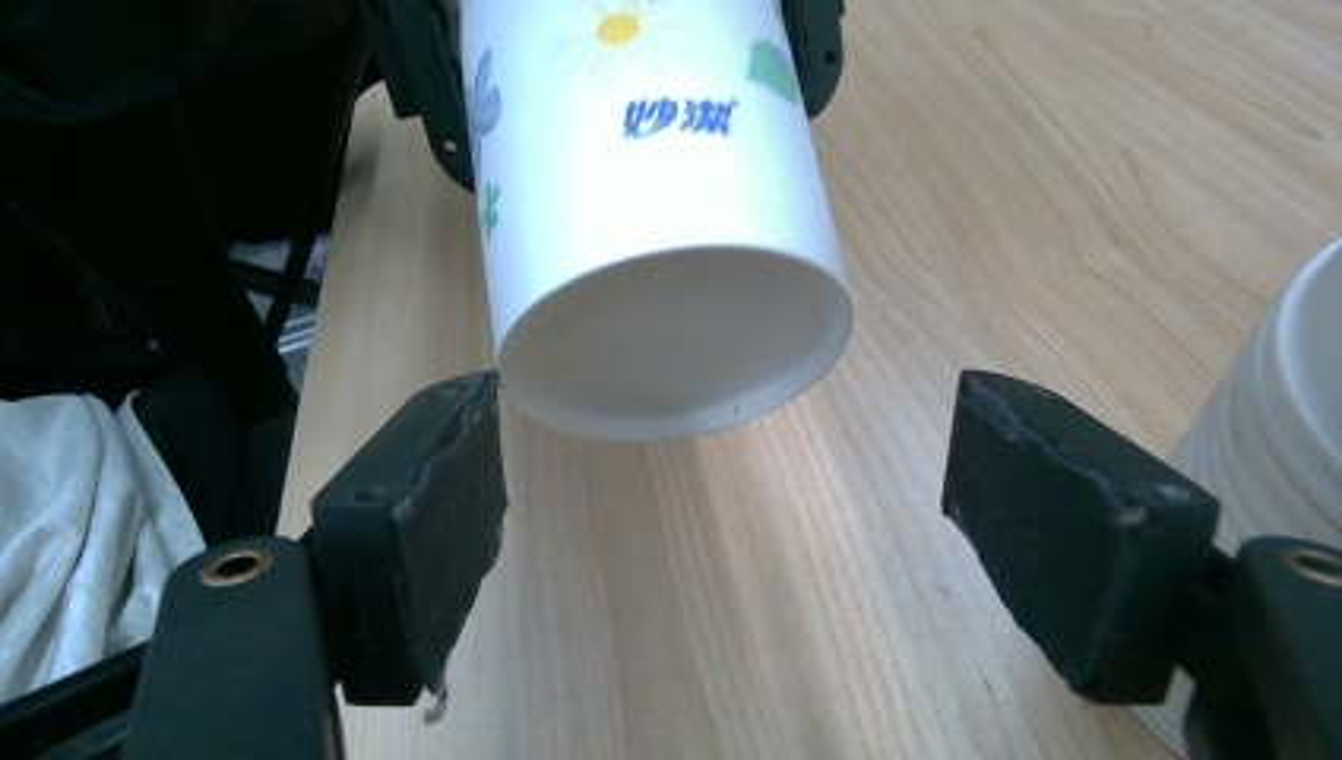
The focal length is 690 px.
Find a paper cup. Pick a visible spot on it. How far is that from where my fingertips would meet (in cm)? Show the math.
Where the fingertips would meet: pixel (724, 420), depth ≈ 11.2 cm
Paper cup: pixel (672, 308), depth ≈ 10.3 cm
Forward = object depth - fingertip depth = 10.3 - 11.2 = -0.9 cm
Right of the fingertips ≈ -0.8 cm
Down from the fingertips ≈ -1.7 cm
Straight-line distance = √(forward² + right² + down²) = √((-0.9)² + (-0.8)² + (-1.7)²) = 2.1 cm
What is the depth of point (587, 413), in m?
0.123
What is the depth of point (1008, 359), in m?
0.225
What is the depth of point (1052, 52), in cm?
32.4
